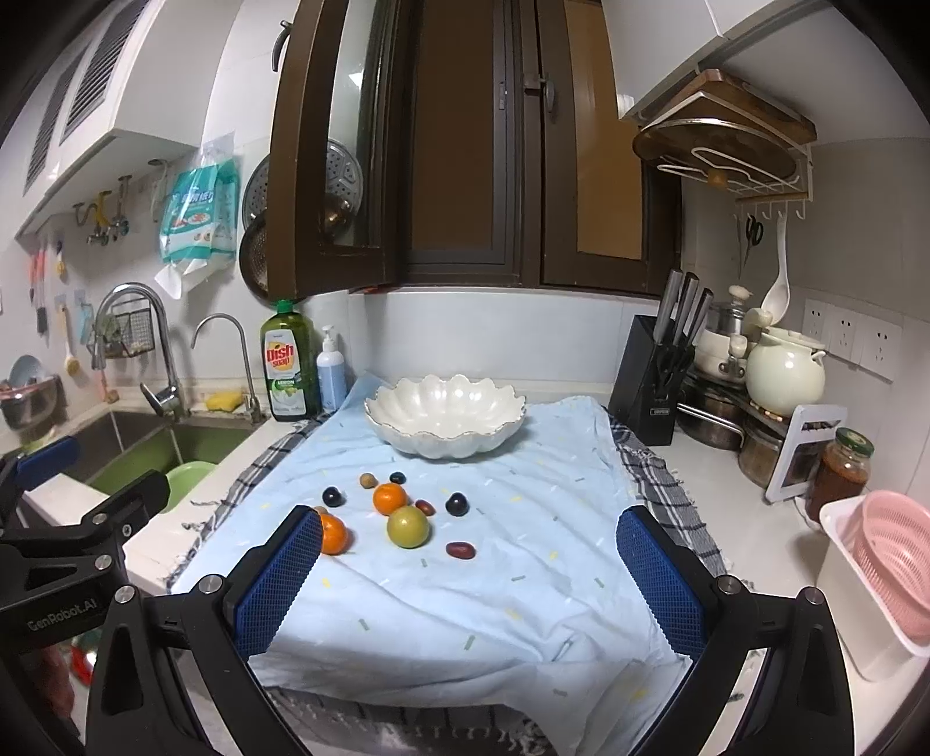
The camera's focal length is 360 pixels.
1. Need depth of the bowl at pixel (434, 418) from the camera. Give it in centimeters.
71.3 cm.
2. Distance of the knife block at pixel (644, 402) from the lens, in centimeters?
I'd estimate 60.2 cm.
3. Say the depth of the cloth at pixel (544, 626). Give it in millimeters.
The cloth at pixel (544, 626) sits about 273 mm away.
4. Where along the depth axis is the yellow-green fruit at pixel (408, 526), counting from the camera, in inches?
14.9 in, roughly.
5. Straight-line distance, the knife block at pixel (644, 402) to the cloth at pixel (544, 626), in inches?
Straight line: 18.1 in.
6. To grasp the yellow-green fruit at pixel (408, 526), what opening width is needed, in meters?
0.048 m, roughly.
